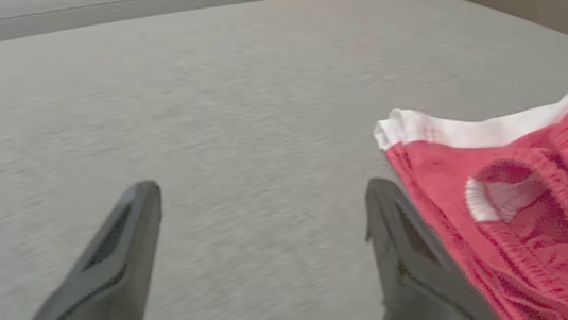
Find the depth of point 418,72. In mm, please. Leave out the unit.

354

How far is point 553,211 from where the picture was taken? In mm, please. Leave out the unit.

210

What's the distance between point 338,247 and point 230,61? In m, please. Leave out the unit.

0.168

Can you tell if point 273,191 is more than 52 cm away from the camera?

No

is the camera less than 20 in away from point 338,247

Yes

